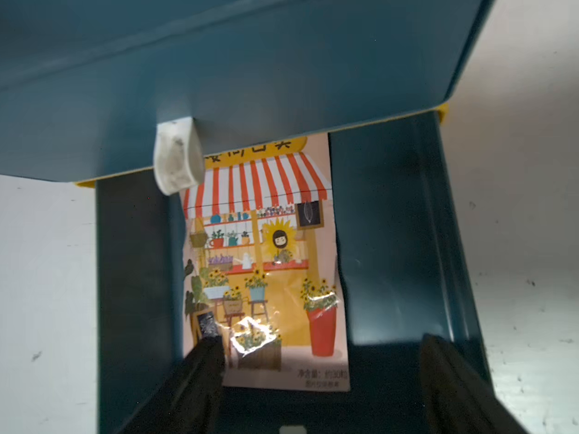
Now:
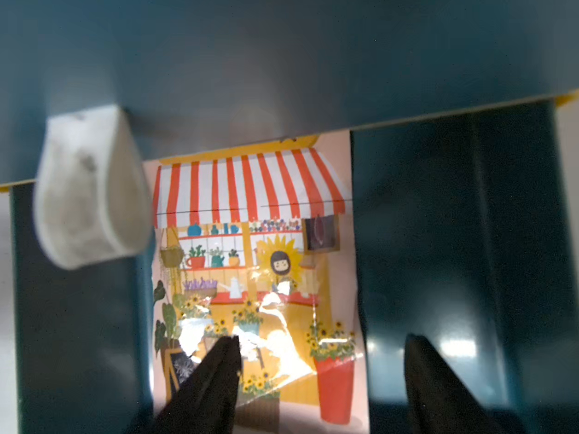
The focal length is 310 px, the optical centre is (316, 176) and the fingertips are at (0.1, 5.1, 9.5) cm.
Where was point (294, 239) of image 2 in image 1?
[290, 220]
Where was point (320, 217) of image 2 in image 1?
[308, 202]
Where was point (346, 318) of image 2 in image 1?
[329, 275]
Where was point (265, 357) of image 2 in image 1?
[270, 313]
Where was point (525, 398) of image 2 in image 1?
[464, 332]
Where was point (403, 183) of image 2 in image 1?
[369, 176]
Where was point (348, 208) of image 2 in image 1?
[329, 195]
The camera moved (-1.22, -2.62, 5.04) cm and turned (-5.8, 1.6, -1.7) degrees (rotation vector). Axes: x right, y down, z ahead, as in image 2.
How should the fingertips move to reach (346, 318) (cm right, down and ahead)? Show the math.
Same point in image 1: (329, 275)
Lens distortion: small
Without the rotation = (329, 275) rotated by (5.8, -1.6, 1.7) degrees = (318, 242)
Shift in y = 242 - 318 = -76 px
Pixels from centre = 242 - 176 = 66 px
Depth = (focal length * move down - pixels from centre * move ahead) / shift = (310 * (-2.62) - 66 * 5.04) / (-76) = (-812.2 - 332.64) / (-76) = -1144.84 / (-76) = 15.1 cm
Right of the camera: about 1.5 cm
Down from the camera: about 6.4 cm
Offset = (right, down, depth) - fingertips = (1.5, 6.4, 15.1) - (0.1, 5.1, 9.5) = (1.4, 1.3, 5.6) cm
Would the fingertips close on that exact spot? no
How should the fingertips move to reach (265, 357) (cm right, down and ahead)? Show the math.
Same point in image 1: (270, 313)
Lens distortion: small
Without the rotation = (270, 313) rotated by (5.8, -1.6, 1.7) degrees = (260, 276)
Shift in y = 276 - 357 = -81 px
Pixels from centre = 276 - 176 = 100 px
Depth = (focal length * move down - pixels from centre * move ahead) / shift = (310 * (-2.62) - 100 * 5.04) / (-81) = (-812.2 - 504) / (-81) = -1316.2 / (-81) = 16.2 cm
Right of the camera: about -2.7 cm
Down from the camera: about 8.8 cm
Offset = (right, down, depth) - fingertips = (-2.7, 8.8, 16.2) - (0.1, 5.1, 9.5) = (-2.8, 3.7, 6.7) cm
Would the fingertips close on that exact spot? no
